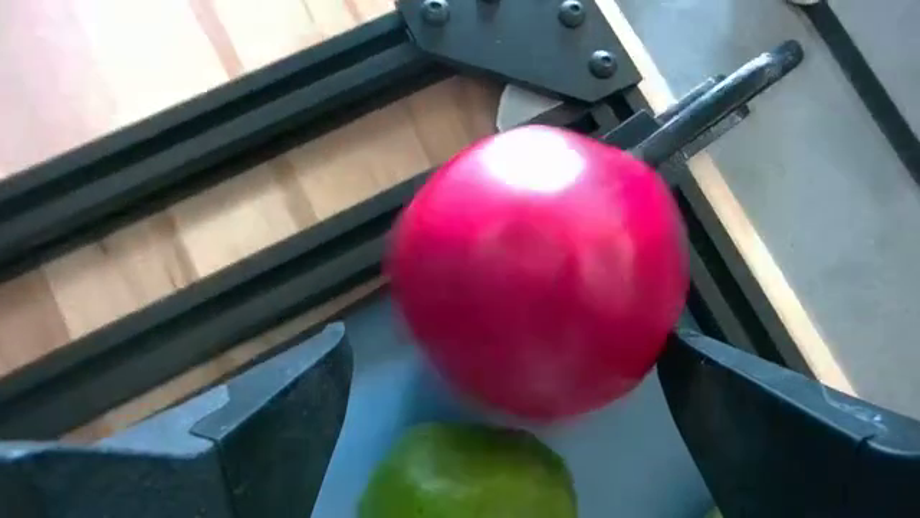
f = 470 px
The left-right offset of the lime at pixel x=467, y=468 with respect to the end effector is 0.01 m left.
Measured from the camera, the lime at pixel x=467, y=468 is 0.10 m away.
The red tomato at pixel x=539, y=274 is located 0.03 m from the end effector's fingertips.
